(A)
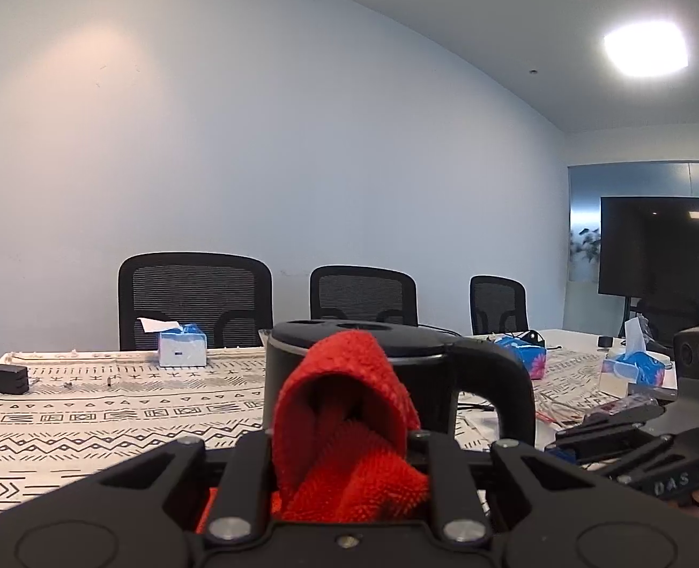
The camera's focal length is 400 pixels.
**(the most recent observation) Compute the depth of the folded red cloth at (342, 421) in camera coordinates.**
The folded red cloth at (342, 421) sits about 90 mm away.

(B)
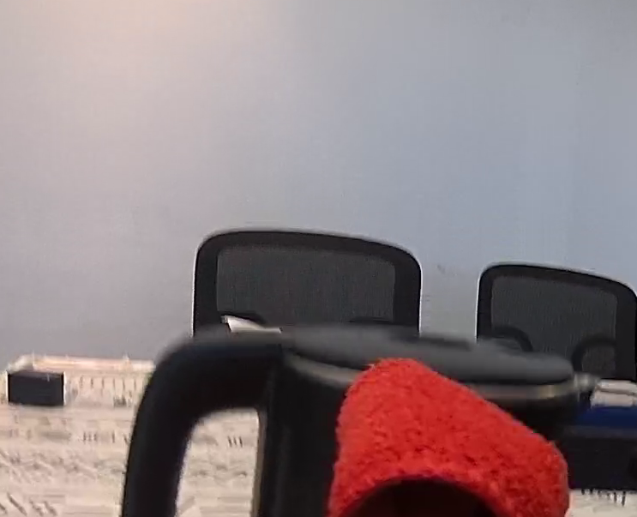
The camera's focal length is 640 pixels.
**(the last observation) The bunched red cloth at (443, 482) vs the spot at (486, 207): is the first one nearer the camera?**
yes

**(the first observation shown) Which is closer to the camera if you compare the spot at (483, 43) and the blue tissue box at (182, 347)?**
The blue tissue box at (182, 347) is closer to the camera.

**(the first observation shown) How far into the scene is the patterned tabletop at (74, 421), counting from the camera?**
Roughly 404 mm.

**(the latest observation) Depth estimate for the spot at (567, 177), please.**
Somewhere near 2216 mm.

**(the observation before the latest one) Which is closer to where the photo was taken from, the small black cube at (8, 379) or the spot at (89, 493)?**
The nearer one is the spot at (89, 493).

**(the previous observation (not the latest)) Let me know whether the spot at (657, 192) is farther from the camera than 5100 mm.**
no

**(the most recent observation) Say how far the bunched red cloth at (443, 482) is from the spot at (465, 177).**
It's about 2106 mm.

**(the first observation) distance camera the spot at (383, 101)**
It's 2346 mm away.

